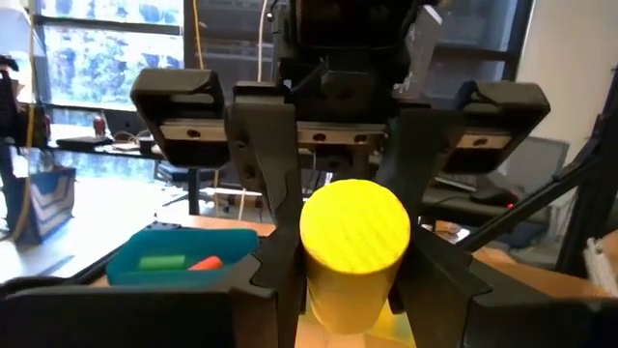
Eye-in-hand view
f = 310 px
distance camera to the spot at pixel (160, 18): 2984 mm
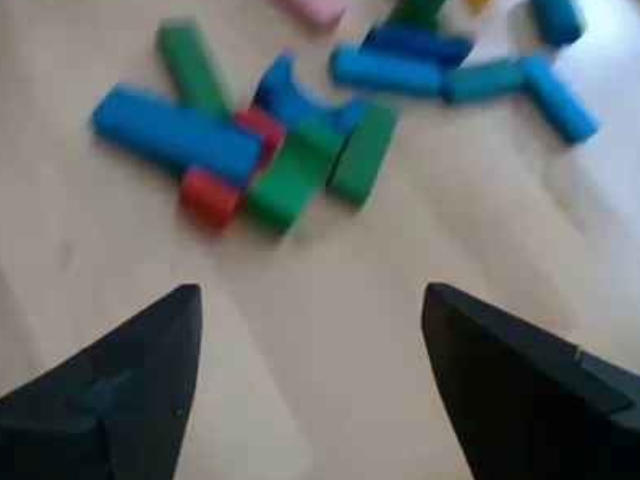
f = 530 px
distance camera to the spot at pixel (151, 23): 327 mm
